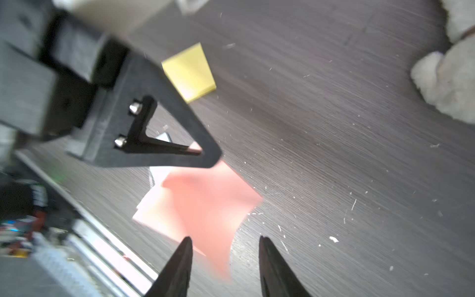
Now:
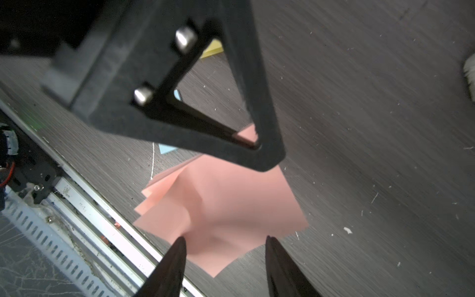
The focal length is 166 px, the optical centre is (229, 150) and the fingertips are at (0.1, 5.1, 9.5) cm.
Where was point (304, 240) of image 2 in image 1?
[293, 254]
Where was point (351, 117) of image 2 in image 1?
[317, 133]
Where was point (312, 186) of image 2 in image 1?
[293, 201]
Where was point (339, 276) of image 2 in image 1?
[334, 286]
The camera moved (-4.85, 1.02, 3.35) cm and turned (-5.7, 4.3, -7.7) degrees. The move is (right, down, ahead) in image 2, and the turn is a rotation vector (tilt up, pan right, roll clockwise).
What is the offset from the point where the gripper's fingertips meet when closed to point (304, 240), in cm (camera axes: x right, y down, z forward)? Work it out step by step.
In image 1: (293, 254)
Lens distortion: small
Without the rotation = (293, 254) rotated by (5.7, -4.3, 7.7) degrees = (264, 236)
Parallax in x = 264 - 304 = -40 px
Pixels from centre = 264 - 229 = 35 px
Depth = (focal length * move right - pixels from centre * move ahead) / parallax = (166 * (-4.85) - 35 * 3.35) / (-40) = (-805.1 - 117.25) / (-40) = -922.35 / (-40) = 23.1 cm
Right of the camera ≈ 10.5 cm
Down from the camera ≈ 11.8 cm
Offset = (right, down, depth) - fingertips = (10.5, 11.8, 23.1) - (0.1, 5.1, 9.5) = (10.4, 6.7, 13.6) cm
If I closed now, would that point be between the fingertips? no
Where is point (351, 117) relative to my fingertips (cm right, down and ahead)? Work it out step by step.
In image 1: (317, 133)
Lens distortion: small
Without the rotation = (317, 133) rotated by (5.7, -4.3, 7.7) degrees = (305, 128)
Parallax in x = 305 - 351 = -46 px
Pixels from centre = 305 - 229 = 76 px
Depth = (focal length * move right - pixels from centre * move ahead) / parallax = (166 * (-4.85) - 76 * 3.35) / (-46) = (-805.1 - 254.6) / (-46) = -1059.7 / (-46) = 23.0 cm
Right of the camera ≈ 17.0 cm
Down from the camera ≈ -4.3 cm
Offset = (right, down, depth) - fingertips = (17.0, -4.3, 23.0) - (0.1, 5.1, 9.5) = (16.9, -9.4, 13.5) cm
If I closed now, would that point be between the fingertips? no
